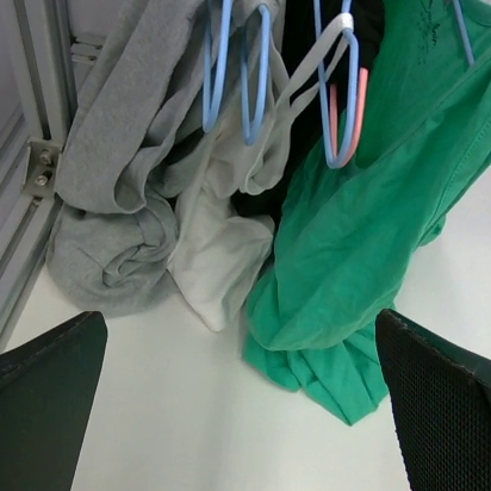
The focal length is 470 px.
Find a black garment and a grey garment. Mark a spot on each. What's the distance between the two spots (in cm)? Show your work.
Black garment: at (366, 5), depth ≈ 22.6 cm
Grey garment: at (106, 260), depth ≈ 42.7 cm
Difference in the image plane ≈ 22.0 cm
Depth difference = 42.7 − 22.6 = 20.1 cm
Distance = √(difference in the image plane² + depth difference²) = √(22.0² + 20.1²) = 29.8 cm
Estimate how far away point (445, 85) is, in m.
0.28
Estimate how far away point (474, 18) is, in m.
0.26
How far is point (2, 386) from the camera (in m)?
0.09
